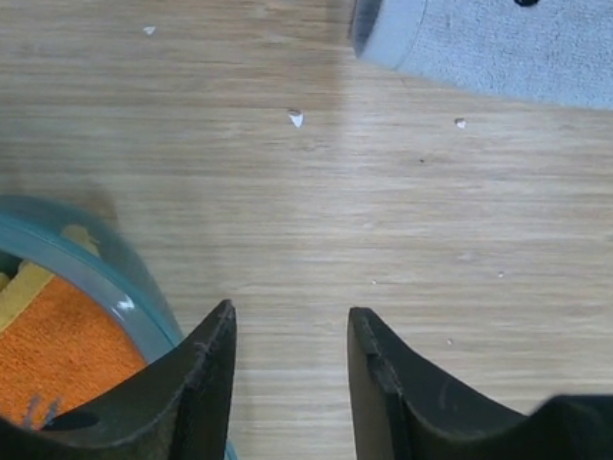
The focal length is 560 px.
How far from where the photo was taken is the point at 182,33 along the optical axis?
20.7 cm

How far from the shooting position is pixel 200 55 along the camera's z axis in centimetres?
21.1

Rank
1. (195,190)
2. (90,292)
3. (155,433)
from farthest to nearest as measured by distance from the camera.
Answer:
(195,190) → (90,292) → (155,433)

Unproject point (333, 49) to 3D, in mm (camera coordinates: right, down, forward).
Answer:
(10, -67, 212)

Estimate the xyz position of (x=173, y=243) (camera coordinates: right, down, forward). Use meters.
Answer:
(-0.058, 0.006, 0.245)

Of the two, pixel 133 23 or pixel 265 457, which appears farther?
pixel 265 457

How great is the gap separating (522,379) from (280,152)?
0.573 ft

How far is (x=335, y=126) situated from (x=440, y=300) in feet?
0.325

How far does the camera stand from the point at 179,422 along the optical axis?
0.254 feet

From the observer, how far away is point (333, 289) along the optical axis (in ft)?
0.849

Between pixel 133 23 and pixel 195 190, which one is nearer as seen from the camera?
pixel 133 23

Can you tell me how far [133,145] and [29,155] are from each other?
0.139 feet

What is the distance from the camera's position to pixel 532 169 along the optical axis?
236 millimetres

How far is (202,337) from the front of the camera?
115 millimetres

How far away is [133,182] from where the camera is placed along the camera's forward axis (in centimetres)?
23.2

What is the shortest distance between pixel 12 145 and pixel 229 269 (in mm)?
101

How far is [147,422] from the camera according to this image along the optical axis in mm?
71

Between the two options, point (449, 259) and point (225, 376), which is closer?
point (225, 376)

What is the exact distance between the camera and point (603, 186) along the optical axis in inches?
9.47

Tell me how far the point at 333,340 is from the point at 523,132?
0.128 m

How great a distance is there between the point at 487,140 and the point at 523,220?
4.2 centimetres

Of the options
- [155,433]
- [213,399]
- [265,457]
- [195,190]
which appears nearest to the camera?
[155,433]

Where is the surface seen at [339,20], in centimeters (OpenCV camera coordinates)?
(1.2, -7.7, 20.7)
